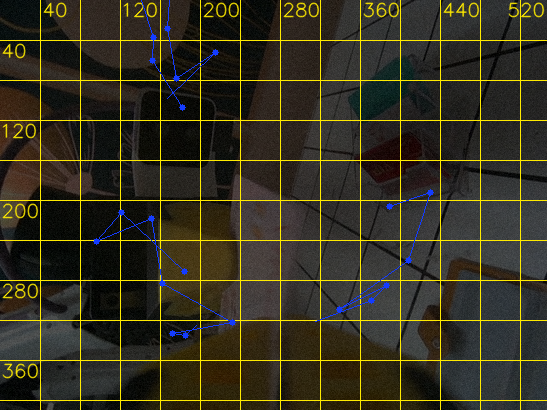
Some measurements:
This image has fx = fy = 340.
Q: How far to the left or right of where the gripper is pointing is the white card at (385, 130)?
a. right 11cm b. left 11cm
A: a.
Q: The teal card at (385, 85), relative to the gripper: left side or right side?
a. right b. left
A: a.
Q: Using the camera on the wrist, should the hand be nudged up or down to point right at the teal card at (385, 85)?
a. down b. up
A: b.
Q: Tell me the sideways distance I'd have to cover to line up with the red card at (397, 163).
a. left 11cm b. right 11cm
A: b.
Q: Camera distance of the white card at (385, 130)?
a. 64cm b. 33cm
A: b.
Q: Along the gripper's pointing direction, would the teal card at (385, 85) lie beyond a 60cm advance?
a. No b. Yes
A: a.
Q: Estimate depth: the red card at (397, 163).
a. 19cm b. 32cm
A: b.
